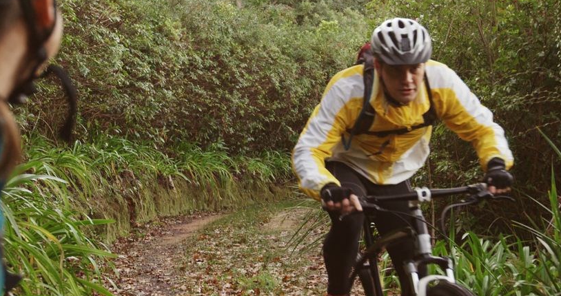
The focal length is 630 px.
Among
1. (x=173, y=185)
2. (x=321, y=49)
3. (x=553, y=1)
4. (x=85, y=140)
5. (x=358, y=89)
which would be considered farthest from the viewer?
(x=321, y=49)

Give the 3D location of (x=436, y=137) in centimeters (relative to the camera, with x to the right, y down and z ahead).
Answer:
(186, -13, 755)

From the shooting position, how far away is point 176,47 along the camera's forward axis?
552 inches

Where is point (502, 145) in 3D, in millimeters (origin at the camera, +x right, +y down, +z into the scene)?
(1137, -12, 3260)

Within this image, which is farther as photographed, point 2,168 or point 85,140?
point 85,140

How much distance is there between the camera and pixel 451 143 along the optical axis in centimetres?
744

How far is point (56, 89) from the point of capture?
9.36 meters

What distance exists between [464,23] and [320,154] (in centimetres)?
517

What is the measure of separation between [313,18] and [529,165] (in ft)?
80.5

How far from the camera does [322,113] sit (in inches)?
137

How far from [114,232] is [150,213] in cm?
222

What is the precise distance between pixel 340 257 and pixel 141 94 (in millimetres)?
9156

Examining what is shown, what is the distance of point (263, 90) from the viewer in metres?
18.1

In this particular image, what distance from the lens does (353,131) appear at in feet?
11.5

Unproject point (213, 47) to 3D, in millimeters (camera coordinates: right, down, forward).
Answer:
(-1667, -2484, 15716)

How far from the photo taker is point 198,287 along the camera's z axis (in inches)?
289

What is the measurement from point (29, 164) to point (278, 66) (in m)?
14.0

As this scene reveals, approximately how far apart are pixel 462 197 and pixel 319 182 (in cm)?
459

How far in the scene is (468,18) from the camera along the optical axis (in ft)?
25.0

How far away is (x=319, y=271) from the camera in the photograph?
8022mm

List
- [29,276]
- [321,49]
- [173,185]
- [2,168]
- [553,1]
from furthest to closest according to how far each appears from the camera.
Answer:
1. [321,49]
2. [173,185]
3. [553,1]
4. [29,276]
5. [2,168]

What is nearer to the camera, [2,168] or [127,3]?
[2,168]

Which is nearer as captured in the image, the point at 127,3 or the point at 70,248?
the point at 70,248
